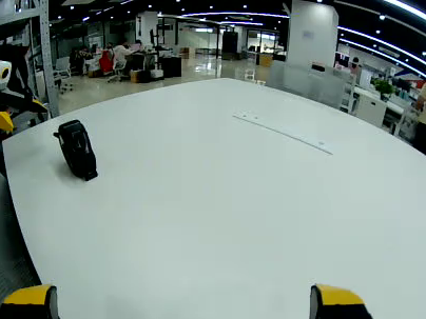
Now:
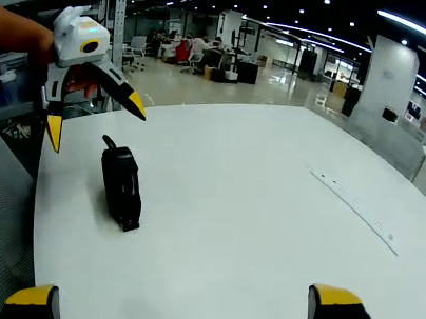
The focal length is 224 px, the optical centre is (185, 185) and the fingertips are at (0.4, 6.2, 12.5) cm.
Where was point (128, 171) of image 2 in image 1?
[79, 132]
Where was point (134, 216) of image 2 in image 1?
[91, 168]
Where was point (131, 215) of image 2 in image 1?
[89, 168]
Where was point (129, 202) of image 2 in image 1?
[85, 158]
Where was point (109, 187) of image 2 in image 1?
[68, 149]
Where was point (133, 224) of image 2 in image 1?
[92, 174]
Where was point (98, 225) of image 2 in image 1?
[64, 182]
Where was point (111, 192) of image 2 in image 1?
[70, 151]
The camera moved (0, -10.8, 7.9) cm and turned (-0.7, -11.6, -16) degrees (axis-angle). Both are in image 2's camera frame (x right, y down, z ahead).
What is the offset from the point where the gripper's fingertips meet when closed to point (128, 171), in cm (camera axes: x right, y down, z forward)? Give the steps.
Same point in image 1: (79, 132)
Lens distortion: too large to triangulate
Depth ≈ 27.8 cm
Right of the camera ≈ -7.3 cm
Down from the camera ≈ -1.8 cm
From the fingertips = (right, down, depth) − fingertips = (-7.3, -1.8, 27.8) − (0.4, 6.2, 12.5) = (-7.7, -8.0, 15.3) cm
Between the fingers? no
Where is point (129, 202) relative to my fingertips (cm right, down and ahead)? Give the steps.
Same point in image 1: (85, 158)
Lens distortion: too large to triangulate
Depth ≈ 28.5 cm
Right of the camera ≈ -7.3 cm
Down from the camera ≈ 2.3 cm
From the fingertips = (right, down, depth) − fingertips = (-7.3, 2.3, 28.5) − (0.4, 6.2, 12.5) = (-7.7, -3.9, 16.0) cm
Between the fingers? no
